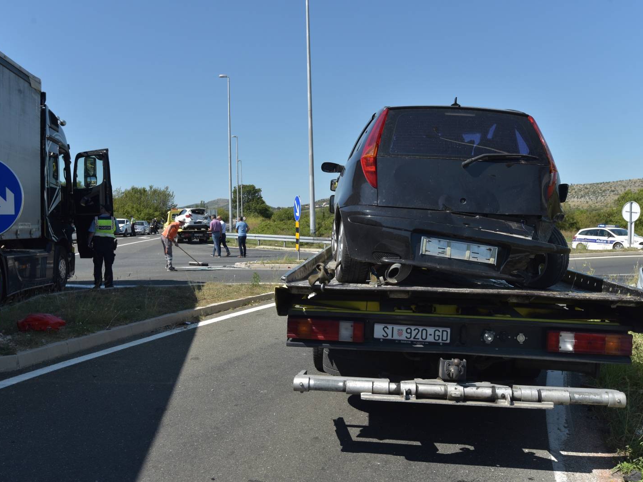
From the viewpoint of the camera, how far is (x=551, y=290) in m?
3.96

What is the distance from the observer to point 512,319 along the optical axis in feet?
12.6

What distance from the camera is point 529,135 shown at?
4.48 m

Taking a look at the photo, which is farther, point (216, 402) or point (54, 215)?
point (54, 215)

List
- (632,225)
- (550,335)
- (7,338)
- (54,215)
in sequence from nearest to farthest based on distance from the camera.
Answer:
(550,335)
(7,338)
(54,215)
(632,225)

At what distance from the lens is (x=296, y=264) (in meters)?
17.9

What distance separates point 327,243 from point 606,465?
81.4ft

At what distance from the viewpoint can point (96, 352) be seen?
22.2ft

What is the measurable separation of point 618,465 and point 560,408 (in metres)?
1.29

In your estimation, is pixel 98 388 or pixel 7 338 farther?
pixel 7 338

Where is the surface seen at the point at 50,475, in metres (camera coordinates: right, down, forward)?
(-1.63, 1.41, 3.58)

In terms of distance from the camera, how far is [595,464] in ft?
13.0

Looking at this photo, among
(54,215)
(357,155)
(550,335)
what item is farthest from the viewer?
(54,215)

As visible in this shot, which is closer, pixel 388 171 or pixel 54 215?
pixel 388 171

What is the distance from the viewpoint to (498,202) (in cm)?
416

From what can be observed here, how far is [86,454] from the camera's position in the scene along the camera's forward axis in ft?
12.8

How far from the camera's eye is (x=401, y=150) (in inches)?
172

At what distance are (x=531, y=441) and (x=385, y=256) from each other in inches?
68.6

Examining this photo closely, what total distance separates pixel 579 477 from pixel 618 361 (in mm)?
762

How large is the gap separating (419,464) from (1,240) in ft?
25.0

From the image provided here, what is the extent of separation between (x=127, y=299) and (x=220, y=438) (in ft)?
20.1

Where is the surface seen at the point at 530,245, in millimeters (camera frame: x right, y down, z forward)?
(1403, 29, 4057)

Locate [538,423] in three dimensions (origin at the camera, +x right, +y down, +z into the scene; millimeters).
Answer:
(1721, 1447, 4780)
